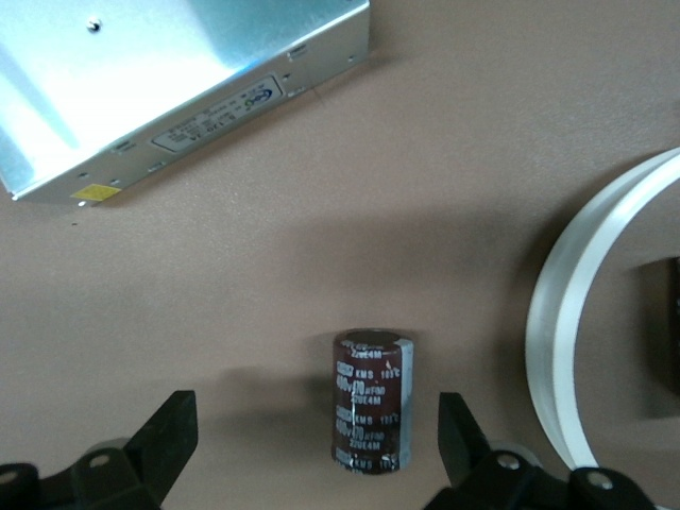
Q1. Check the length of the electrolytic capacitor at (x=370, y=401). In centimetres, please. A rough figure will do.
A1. Estimated 5 cm.

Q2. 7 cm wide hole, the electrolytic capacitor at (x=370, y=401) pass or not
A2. yes

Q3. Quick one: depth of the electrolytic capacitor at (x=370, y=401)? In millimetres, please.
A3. 146 mm or so.

